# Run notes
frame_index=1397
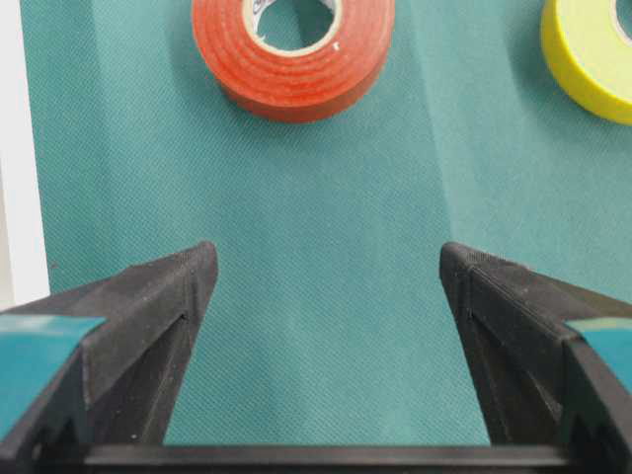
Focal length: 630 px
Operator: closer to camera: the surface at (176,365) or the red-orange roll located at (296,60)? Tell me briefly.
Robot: The surface at (176,365), I think.
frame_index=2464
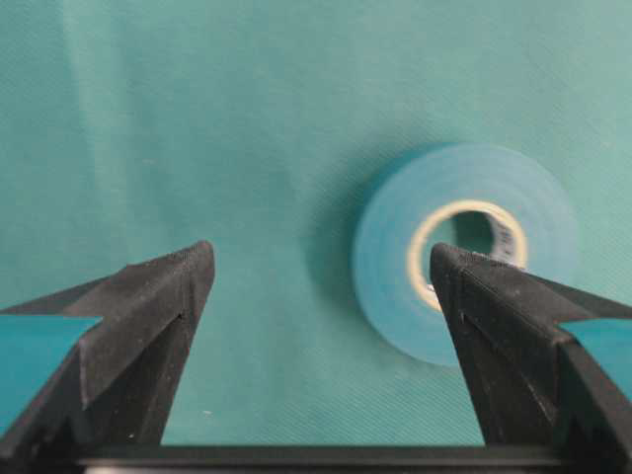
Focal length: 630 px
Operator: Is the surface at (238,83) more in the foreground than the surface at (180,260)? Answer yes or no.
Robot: No.
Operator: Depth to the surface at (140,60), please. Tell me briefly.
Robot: Estimated at 194 mm.
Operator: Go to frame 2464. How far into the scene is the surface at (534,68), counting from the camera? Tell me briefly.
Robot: 207 mm or so.
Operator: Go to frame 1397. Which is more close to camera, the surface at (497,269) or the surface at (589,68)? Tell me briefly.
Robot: The closer one is the surface at (497,269).
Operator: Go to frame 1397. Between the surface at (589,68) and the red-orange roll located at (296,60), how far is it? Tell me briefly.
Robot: Approximately 105 mm.
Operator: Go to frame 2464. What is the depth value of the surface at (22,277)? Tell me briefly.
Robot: That's 201 mm.
